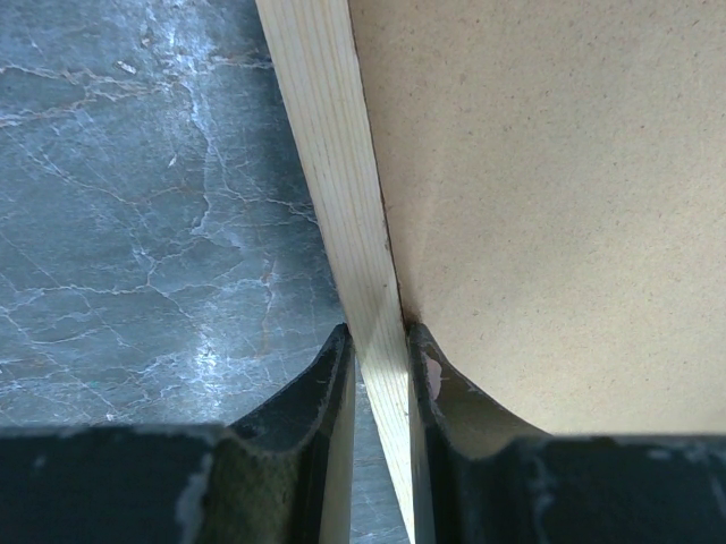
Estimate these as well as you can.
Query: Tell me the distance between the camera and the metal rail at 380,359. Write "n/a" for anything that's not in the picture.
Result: n/a
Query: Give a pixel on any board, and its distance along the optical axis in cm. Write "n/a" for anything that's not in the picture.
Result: 604,204, 13.4cm
